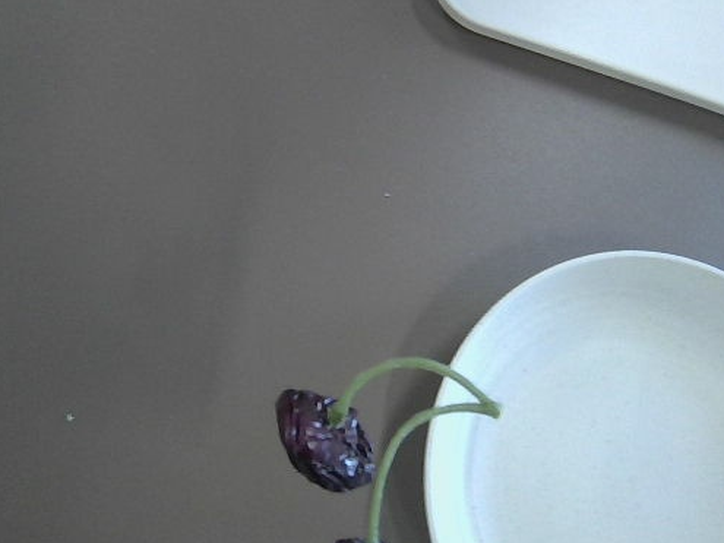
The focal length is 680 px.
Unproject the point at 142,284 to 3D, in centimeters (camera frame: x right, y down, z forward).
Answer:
(-9.5, 0.6, 29.0)

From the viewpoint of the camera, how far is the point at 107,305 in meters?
0.285

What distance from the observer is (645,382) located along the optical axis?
0.316m

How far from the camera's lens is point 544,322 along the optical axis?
1.007 ft

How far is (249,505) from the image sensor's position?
272 mm

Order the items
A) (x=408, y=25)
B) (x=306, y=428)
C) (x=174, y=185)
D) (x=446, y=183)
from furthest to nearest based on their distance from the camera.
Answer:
(x=408, y=25), (x=446, y=183), (x=174, y=185), (x=306, y=428)

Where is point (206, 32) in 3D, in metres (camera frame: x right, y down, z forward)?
(-0.075, -0.116, 0.329)

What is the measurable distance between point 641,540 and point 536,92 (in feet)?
0.708

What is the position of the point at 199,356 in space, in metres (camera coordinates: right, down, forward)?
(-0.069, 0.036, 0.285)

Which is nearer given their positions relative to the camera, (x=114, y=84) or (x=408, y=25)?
(x=114, y=84)

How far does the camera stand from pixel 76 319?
0.281m

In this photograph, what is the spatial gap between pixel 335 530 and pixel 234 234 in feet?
0.438

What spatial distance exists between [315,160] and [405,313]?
84 mm

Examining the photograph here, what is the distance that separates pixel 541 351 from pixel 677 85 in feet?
0.538

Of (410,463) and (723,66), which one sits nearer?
(410,463)

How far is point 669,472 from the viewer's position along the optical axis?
307 millimetres

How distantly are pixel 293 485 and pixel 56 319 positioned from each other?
121 millimetres

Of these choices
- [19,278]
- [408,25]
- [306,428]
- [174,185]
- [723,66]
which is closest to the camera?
[306,428]

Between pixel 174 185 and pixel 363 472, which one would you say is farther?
pixel 174 185

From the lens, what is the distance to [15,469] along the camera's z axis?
0.854 feet

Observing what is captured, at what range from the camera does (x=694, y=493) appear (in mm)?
306

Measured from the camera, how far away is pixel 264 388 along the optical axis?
287mm

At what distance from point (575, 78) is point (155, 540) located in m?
0.297
